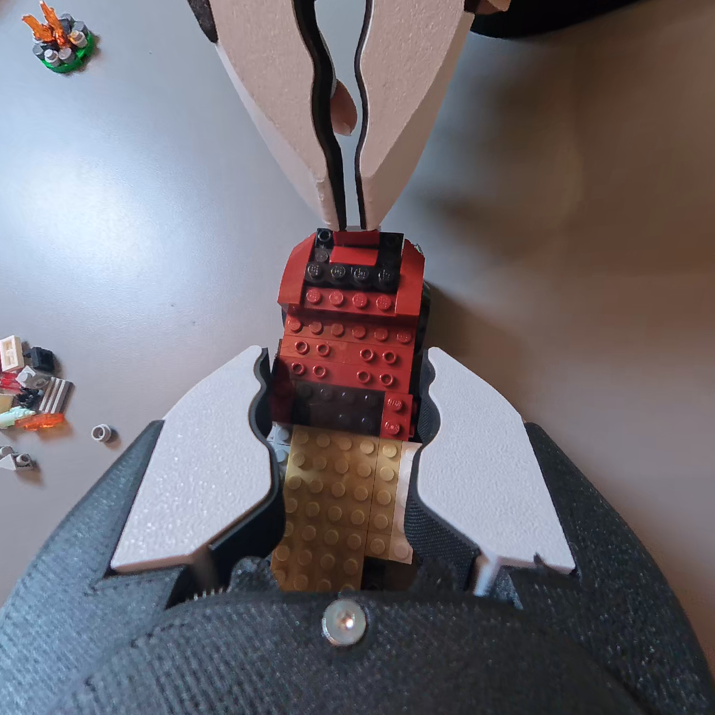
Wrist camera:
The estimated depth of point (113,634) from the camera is 4.8 centimetres.
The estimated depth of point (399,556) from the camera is 11.8 centimetres.
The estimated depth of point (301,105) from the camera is 9.9 centimetres.
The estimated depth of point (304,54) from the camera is 9.4 centimetres.
